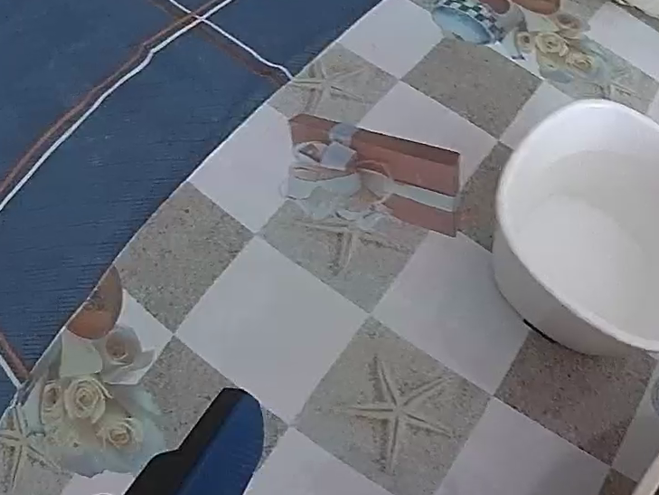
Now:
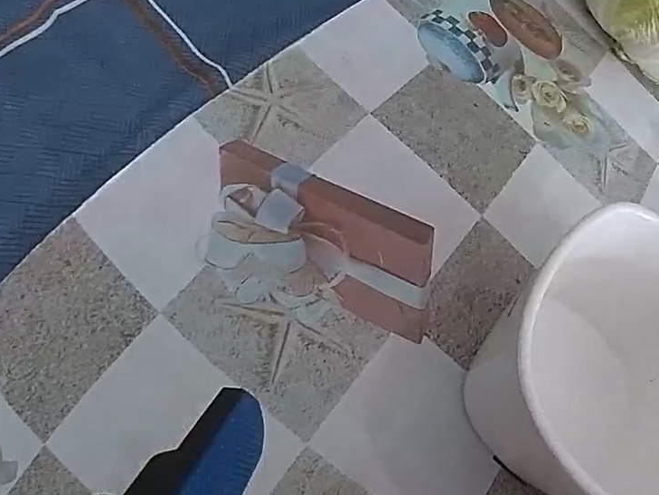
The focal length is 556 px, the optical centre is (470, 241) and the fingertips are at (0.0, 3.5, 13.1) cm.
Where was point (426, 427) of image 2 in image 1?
[464, 298]
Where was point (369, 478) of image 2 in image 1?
[419, 338]
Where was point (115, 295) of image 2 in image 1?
[222, 227]
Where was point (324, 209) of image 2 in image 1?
[372, 151]
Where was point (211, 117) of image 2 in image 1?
[280, 101]
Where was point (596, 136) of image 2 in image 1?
[598, 69]
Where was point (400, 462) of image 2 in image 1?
[445, 326]
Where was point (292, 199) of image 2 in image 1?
[347, 147]
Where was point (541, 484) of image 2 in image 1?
[568, 342]
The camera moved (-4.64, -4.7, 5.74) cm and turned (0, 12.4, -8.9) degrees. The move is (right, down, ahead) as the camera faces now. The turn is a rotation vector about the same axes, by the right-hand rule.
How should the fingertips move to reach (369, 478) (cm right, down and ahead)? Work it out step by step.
In image 1: (419, 338)
Lens distortion: too large to triangulate
Depth by eye ≈ 17.8 cm
Right of the camera ≈ -3.5 cm
Down from the camera ≈ 8.2 cm
From the fingertips = (right, down, depth) − fingertips = (-3.5, 8.2, 17.8) − (0.0, 3.5, 13.1) = (-3.5, 4.7, 4.7) cm
If I closed now, would that point be between the fingertips? no
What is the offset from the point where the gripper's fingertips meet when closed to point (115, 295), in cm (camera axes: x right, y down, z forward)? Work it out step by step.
In image 1: (222, 227)
Lens distortion: too large to triangulate
Depth by eye ≈ 15.9 cm
Right of the camera ≈ -11.9 cm
Down from the camera ≈ 1.8 cm
From the fingertips = (right, down, depth) − fingertips = (-11.9, 1.8, 15.9) − (0.0, 3.5, 13.1) = (-11.9, -1.7, 2.8) cm
If I closed now, would that point be between the fingertips? no
